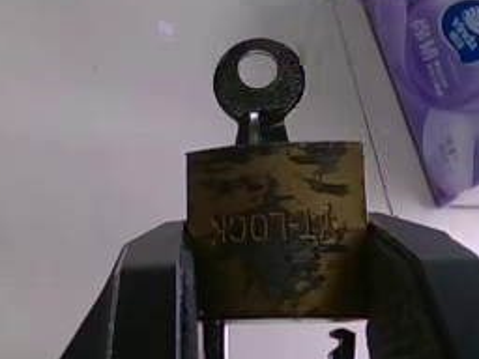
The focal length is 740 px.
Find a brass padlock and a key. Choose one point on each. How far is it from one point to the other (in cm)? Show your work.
Brass padlock: at (274, 234), depth: about 9.2 cm
Key: at (255, 85), depth: about 11.1 cm
Gap across the image: about 2.2 cm
Depth gap = 11.1 - 9.2 = 1.9 cm
Distance = sqrt(gap across the image^2 + depth gap^2) = sqrt(2.2^2 + 1.9^2) = 2.9 cm
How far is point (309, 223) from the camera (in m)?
0.093
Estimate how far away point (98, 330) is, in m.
0.073
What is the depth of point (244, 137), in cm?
10.5
